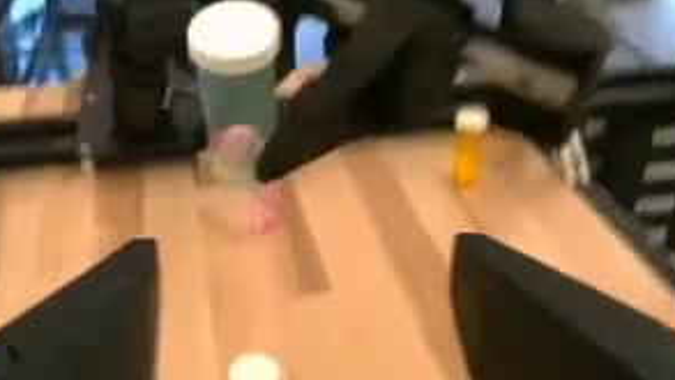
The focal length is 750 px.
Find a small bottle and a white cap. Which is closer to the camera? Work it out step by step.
Small bottle: pixel (471, 153), depth ≈ 64.5 cm
White cap: pixel (236, 26), depth ≈ 22.1 cm
Compare the depths: 22.1 < 64.5
Closer: white cap
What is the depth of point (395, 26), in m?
0.26
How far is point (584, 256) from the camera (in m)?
0.56
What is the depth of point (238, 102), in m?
0.24
